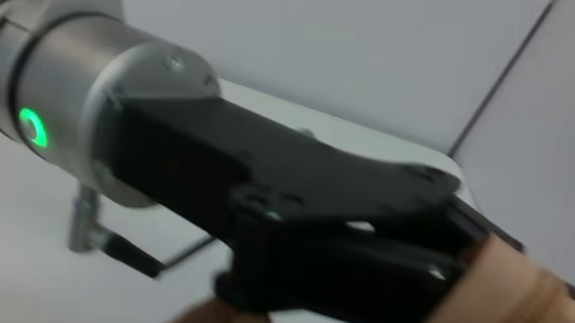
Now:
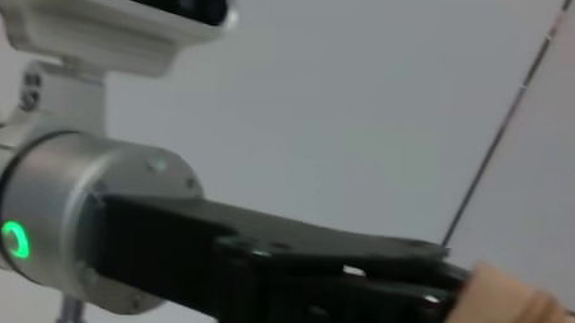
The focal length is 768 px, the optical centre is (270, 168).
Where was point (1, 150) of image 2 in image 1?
[19, 30]
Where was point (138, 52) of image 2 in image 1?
out of view
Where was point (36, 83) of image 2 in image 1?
out of view
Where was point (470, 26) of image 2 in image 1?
out of view
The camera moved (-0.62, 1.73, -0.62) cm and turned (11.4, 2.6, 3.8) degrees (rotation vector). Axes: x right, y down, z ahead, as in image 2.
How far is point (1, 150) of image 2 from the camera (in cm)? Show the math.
Match in image 1: (19, 30)
Lens distortion: small
Corrected for the turn = (19, 30) rotated by (-11.4, -2.6, -3.8) degrees = (-20, 201)
Disparity in y = 201 − 150 = 51 px
Pixels from centre = 201 − 168 = 33 px
Depth = (focal length × move down − pixels from centre × move ahead) / disparity = (768 × 1.73 − 33 × (-0.62)) / 51 = (1328.64 − (-20.46)) / 51 = 1349.1 / 51 = 26.5 cm
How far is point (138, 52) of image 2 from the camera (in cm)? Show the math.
Match in image 1: out of view, so can't triangulate
Depth ≈ 30.3 cm
